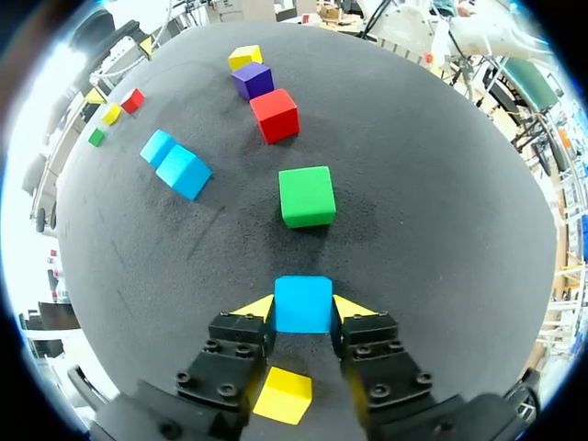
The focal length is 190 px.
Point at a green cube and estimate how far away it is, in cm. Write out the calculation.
Location: (307, 197)
Edge pixels: (280, 200), (334, 194)
Apparent size = √((334 − 280)² + (200 − 194)²) = 54 px
True size ≈ 3.1 cm
Depth = focal length × true size / apparent size = 190 × 3.1 / 54 = 10.9 cm
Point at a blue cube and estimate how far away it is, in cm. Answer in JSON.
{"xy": [303, 303], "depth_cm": 10.0}
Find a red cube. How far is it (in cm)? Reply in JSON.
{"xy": [275, 115], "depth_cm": 12.3}
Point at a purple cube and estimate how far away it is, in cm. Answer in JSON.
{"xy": [252, 80], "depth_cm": 13.9}
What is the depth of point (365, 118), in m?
0.15
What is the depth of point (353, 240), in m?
0.13
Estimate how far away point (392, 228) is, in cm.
13.1
